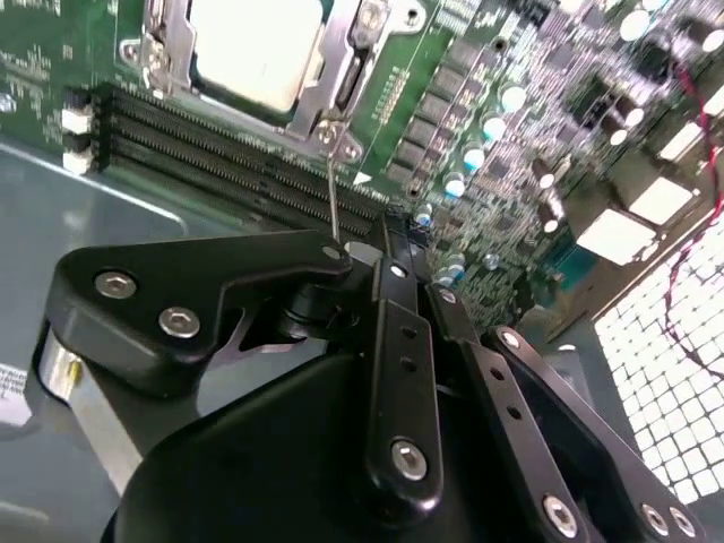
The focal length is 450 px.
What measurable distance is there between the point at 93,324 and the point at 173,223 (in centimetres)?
15.6

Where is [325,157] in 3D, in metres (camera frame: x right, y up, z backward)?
(-0.015, 0.047, -0.191)

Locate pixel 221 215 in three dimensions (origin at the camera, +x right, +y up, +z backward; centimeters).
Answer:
(-6.7, 2.6, -21.7)

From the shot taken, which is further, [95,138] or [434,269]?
[434,269]

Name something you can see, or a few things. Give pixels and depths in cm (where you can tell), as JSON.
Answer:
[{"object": "cover plate", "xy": [336, 68], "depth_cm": 16.2}, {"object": "thin wire lever", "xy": [332, 187]}]

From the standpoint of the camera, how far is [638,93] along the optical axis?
0.16m

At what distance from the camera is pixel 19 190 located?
18.9cm

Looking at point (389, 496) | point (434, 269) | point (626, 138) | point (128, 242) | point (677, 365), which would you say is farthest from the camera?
point (434, 269)

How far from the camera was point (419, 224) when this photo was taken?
0.16 meters

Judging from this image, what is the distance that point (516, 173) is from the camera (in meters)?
0.19

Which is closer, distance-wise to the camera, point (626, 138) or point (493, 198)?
point (626, 138)

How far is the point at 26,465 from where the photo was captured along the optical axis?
12.5 cm

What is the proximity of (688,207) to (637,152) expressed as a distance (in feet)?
0.09

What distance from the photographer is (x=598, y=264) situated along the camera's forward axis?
19.0cm

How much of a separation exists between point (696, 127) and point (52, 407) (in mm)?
197

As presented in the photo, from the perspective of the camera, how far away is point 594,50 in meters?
0.15

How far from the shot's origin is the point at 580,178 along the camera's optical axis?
7.19 inches

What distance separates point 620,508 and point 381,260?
0.07 m
